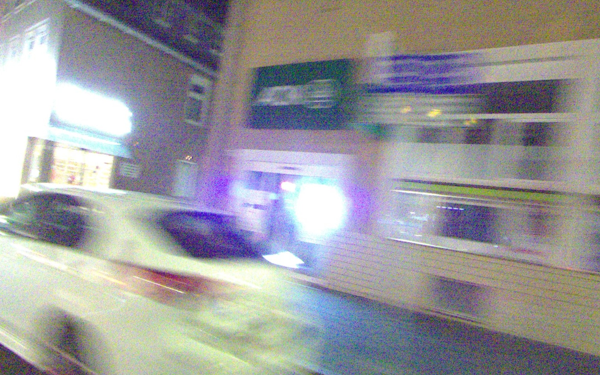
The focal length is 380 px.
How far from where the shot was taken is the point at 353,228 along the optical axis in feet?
25.6

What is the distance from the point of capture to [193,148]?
16.3m

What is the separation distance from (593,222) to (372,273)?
3557mm

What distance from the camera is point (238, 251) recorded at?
3.60 metres

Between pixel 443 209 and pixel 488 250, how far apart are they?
988 mm

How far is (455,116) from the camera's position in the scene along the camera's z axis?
3.93 m

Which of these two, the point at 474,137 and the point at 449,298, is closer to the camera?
the point at 449,298

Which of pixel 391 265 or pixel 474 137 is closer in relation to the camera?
pixel 391 265

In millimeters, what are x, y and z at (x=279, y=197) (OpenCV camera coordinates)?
(-702, 326, 12570)

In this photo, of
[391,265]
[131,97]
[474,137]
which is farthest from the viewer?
[131,97]

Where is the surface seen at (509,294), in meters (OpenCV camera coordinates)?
(3.40, 1.68, 6.36)

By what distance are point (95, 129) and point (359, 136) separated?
9.66m

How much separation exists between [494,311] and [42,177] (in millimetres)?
12695

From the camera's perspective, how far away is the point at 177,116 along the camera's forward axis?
1553 cm

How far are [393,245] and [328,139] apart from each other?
8.48ft

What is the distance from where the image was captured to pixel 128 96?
13.8 metres

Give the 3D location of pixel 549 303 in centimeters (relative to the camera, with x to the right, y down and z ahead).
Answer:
(387, 173, 609)

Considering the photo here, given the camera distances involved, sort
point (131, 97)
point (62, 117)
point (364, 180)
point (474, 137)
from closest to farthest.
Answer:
point (364, 180)
point (474, 137)
point (62, 117)
point (131, 97)

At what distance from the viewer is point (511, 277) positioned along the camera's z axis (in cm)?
638

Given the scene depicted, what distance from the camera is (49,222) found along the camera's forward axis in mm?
2971

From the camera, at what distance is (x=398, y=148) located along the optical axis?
7.61 meters

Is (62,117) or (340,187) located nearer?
(340,187)

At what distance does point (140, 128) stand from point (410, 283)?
11420 millimetres
